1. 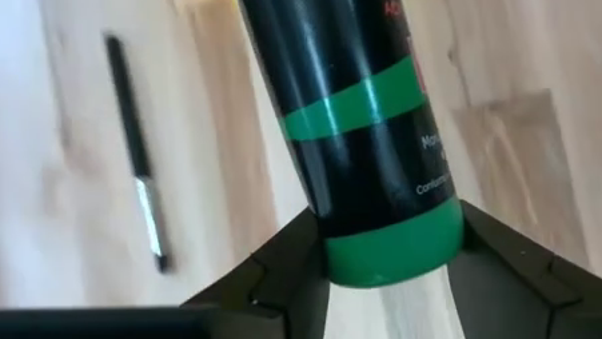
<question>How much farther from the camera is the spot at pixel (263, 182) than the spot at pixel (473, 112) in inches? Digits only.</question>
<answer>1.7</answer>
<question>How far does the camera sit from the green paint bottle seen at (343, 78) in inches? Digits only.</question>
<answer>3.2</answer>
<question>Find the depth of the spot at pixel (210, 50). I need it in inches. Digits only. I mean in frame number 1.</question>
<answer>8.9</answer>
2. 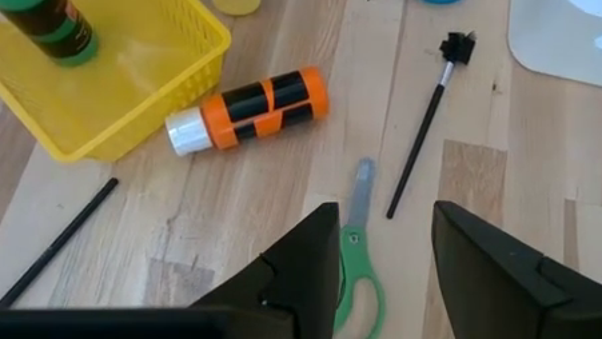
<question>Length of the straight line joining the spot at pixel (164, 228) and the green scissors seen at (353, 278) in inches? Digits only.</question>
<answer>4.7</answer>
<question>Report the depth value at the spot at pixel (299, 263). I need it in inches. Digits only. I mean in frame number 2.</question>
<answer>2.9</answer>
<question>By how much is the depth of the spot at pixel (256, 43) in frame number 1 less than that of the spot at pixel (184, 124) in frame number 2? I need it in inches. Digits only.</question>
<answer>7.0</answer>
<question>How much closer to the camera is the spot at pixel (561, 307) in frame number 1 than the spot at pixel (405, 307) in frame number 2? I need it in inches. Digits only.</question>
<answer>8.3</answer>
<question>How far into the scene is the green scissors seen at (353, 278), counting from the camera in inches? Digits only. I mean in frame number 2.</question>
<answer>10.6</answer>
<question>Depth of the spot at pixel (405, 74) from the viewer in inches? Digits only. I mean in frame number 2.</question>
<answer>12.1</answer>
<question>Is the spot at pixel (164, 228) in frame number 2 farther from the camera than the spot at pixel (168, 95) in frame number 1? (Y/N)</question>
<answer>Y.</answer>
